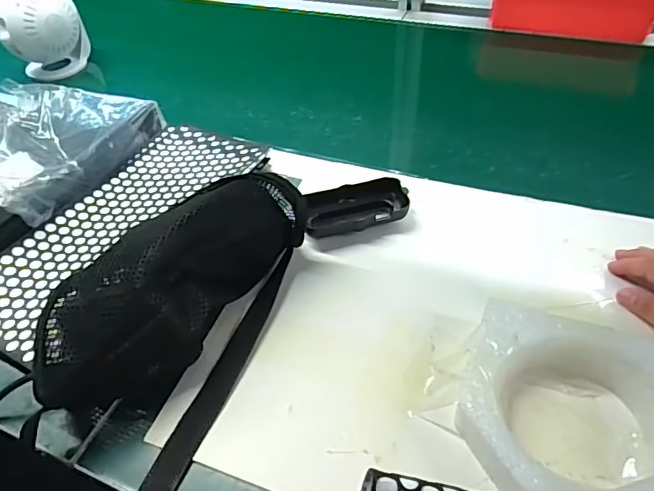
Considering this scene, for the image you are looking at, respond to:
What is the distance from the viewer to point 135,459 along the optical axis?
365 millimetres

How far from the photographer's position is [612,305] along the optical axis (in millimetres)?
425

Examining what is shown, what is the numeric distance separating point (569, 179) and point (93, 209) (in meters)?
0.508

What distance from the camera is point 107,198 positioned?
1.778 feet

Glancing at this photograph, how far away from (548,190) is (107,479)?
493 millimetres

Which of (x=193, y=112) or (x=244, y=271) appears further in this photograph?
(x=193, y=112)

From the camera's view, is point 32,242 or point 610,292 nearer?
point 610,292

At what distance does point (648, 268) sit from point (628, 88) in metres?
0.514

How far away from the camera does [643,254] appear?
1.462ft

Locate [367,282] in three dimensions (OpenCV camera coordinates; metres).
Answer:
(0.036, 0.033, 0.458)

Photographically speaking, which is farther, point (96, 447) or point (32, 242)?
point (32, 242)

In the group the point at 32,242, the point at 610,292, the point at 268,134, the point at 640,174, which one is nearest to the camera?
the point at 610,292

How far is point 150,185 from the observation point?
1.838ft

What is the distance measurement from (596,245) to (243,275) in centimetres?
32.5

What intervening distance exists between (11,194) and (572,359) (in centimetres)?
51.3

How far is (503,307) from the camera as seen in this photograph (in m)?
0.390

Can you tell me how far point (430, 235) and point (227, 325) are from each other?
211 millimetres

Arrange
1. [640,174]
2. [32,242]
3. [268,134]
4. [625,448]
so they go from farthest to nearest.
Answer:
[268,134], [640,174], [32,242], [625,448]

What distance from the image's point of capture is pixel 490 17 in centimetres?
82.1

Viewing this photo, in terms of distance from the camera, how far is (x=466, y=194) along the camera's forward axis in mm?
535

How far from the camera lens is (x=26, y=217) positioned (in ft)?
1.604

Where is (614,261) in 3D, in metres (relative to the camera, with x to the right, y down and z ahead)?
(0.251, 0.014, 0.451)

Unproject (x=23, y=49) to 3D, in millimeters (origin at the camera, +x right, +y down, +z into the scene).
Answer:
(-445, -287, 734)
